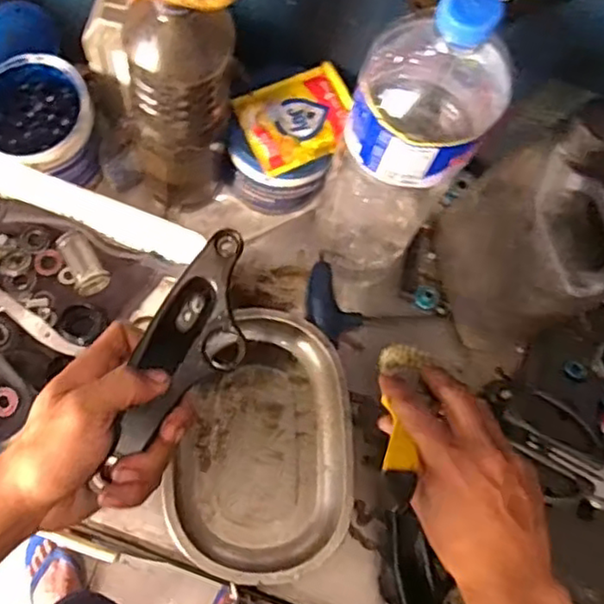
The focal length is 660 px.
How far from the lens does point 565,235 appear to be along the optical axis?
0.495 metres

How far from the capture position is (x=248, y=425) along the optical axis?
1.882ft

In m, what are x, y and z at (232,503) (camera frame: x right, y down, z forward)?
(-0.059, 0.169, 0.549)

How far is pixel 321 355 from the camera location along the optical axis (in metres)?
0.577

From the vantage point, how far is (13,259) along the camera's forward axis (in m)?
0.584

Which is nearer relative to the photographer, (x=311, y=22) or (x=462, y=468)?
(x=462, y=468)

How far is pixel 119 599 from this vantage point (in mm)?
1277

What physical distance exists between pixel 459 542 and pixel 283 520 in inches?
6.39

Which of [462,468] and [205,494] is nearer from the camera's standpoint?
[462,468]

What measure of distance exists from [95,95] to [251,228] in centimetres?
19.5

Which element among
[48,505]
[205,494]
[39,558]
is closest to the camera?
[48,505]

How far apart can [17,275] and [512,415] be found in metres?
0.442

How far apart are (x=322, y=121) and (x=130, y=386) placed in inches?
11.89

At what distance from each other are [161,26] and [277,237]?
263 mm

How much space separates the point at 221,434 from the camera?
57.1 centimetres

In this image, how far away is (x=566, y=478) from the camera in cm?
52.7

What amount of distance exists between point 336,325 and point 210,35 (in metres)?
0.279

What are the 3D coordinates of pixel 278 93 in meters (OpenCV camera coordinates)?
(-0.022, -0.178, 0.569)

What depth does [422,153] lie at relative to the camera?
16.54 inches

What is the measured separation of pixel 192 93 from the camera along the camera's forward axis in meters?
0.450

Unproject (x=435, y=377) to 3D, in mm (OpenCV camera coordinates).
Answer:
(96, 56, 501)

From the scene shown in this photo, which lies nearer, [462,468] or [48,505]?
[48,505]

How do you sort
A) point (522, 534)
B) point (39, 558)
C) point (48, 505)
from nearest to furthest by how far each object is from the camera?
1. point (48, 505)
2. point (522, 534)
3. point (39, 558)
